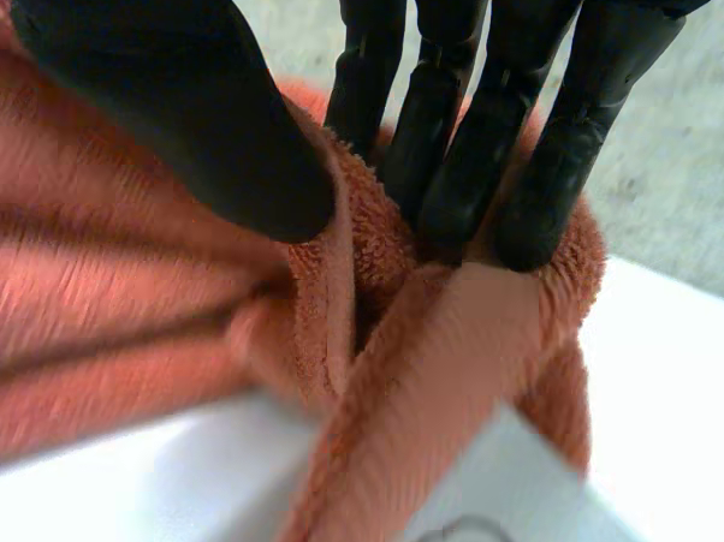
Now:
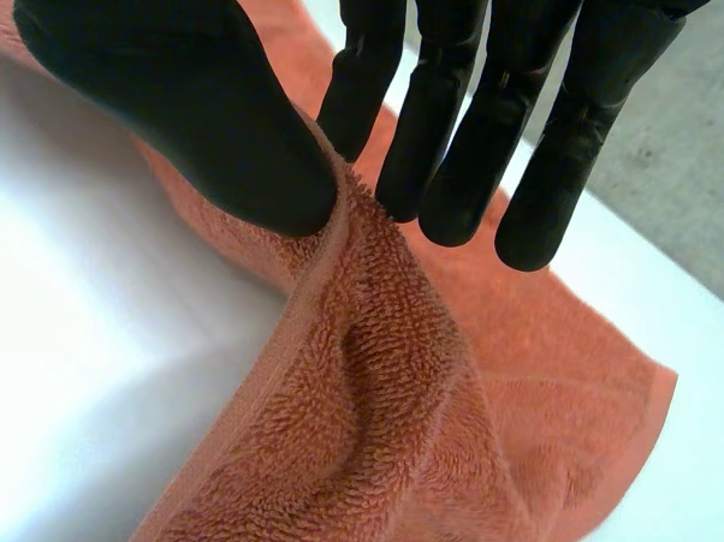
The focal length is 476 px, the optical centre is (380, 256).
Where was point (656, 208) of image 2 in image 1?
[663, 239]
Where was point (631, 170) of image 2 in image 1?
[619, 205]
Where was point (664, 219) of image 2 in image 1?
[677, 249]
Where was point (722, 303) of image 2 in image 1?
out of view
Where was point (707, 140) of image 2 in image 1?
[691, 149]
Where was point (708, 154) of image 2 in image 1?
[699, 164]
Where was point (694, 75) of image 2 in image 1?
[649, 88]
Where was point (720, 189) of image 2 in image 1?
out of view
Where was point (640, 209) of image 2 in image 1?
[645, 246]
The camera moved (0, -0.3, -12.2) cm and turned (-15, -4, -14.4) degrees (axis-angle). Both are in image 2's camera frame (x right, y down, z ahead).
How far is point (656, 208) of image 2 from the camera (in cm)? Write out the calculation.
In image 1: (663, 239)
Lens distortion: small
Without the rotation = (663, 239) rotated by (15, 4, 14.4) degrees = (729, 190)
Disparity in x = 729 - 656 = 73 px
Pixels from centre = 729 - 380 = 349 px
Depth = (focal length * move right - pixels from centre * move ahead) / disparity = (476 * 0 - 349 * (-12.2)) / 73 = (0 - (-4257.8)) / 73 = 4257.8 / 73 = 58.3 cm
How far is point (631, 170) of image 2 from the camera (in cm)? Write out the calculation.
In image 1: (619, 205)
Lens distortion: small
Without the rotation = (619, 205) rotated by (15, 4, 14.4) degrees = (697, 142)
Disparity in x = 697 - 631 = 66 px
Pixels from centre = 697 - 380 = 317 px
Depth = (focal length * move right - pixels from centre * move ahead) / disparity = (476 * 0 - 317 * (-12.2)) / 66 = (0 - (-3867.4)) / 66 = 3867.4 / 66 = 58.6 cm
